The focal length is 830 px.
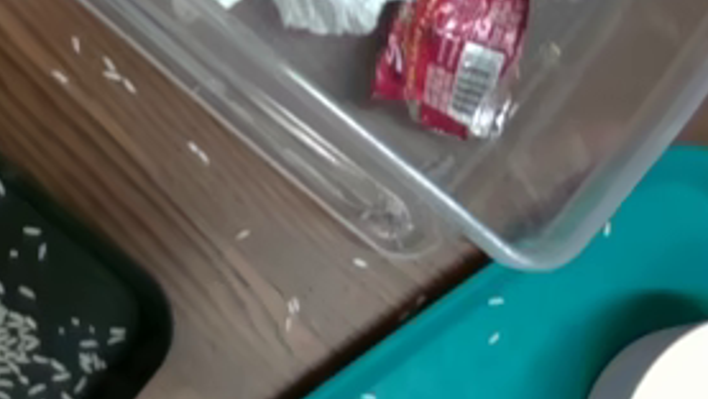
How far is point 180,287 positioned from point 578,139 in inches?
6.90

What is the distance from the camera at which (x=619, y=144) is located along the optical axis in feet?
0.907

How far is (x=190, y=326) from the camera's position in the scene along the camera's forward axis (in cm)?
32.9

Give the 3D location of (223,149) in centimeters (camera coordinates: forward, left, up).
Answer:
(33.6, 5.4, 2.0)

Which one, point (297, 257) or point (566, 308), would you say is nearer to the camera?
point (297, 257)

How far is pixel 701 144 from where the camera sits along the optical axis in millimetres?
403

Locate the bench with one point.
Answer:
(231, 264)

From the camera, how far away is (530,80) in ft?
1.233

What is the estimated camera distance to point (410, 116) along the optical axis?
352 mm

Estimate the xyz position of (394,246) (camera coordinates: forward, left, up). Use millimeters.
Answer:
(355, -16, -20)

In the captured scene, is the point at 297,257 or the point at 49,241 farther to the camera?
the point at 297,257

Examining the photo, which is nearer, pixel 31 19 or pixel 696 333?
pixel 31 19

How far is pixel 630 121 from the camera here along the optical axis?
0.282 metres

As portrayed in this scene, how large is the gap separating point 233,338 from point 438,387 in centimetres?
9.0

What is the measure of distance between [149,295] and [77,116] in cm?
7.6

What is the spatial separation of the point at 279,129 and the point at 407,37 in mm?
63

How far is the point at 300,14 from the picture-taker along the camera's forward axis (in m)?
0.313

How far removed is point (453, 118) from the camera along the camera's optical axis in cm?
34.6
